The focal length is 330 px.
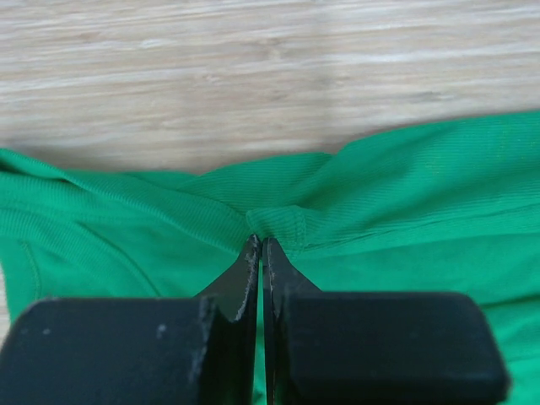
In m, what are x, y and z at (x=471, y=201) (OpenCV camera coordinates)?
(0.105, -0.002, 0.172)

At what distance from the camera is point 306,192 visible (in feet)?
0.604

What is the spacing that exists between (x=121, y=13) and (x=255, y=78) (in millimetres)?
83

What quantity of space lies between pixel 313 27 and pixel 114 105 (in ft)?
0.395

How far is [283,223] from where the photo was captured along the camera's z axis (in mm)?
169

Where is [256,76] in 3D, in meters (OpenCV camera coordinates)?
(-0.008, -0.071, 0.183)

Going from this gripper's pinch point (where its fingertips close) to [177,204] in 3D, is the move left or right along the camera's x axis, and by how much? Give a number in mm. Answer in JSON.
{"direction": "left", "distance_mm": 48}

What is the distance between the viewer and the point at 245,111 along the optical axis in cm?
18.6

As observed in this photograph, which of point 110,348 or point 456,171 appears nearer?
point 110,348

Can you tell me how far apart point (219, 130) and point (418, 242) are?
0.126 meters

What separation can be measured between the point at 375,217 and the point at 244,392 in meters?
0.126

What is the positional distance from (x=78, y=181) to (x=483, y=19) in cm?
23.2

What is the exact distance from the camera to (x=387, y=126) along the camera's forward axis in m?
0.183

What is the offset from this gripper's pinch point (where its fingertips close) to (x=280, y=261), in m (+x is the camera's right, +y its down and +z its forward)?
(0.007, 0.001, -0.038)

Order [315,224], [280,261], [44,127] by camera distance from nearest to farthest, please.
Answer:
[280,261]
[315,224]
[44,127]

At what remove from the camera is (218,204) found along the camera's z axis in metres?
0.186

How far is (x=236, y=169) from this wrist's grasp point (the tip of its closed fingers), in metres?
0.056

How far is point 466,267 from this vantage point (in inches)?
7.16

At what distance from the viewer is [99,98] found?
189 mm

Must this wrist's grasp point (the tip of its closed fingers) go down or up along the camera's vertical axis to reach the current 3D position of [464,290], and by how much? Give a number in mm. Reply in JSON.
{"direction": "down", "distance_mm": 30}

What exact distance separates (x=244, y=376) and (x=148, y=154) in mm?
156

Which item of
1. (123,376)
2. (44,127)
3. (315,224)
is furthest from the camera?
(44,127)

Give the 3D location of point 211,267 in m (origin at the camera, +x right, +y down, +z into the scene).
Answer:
(-0.035, 0.037, 0.195)

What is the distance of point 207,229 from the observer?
18.4cm

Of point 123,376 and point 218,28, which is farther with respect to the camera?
point 218,28

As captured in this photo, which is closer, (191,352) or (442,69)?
(191,352)

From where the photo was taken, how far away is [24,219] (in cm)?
19.4
